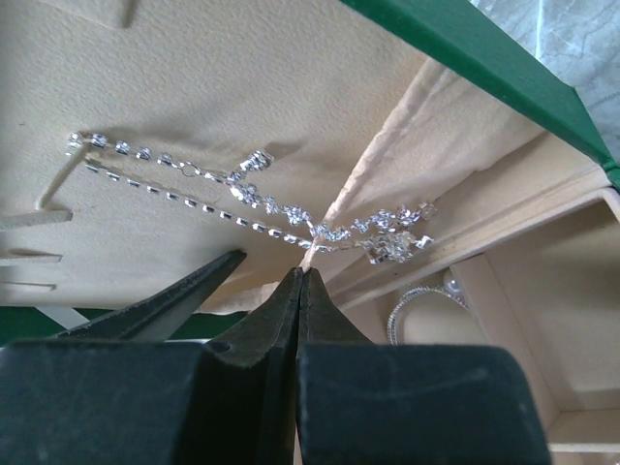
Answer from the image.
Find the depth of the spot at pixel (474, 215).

13.6 cm

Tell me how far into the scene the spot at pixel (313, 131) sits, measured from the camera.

9.8 cm

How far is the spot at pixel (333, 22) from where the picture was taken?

7.2 cm

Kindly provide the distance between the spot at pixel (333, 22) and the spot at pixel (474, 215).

9.0 cm

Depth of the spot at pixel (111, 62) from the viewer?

7.2 cm

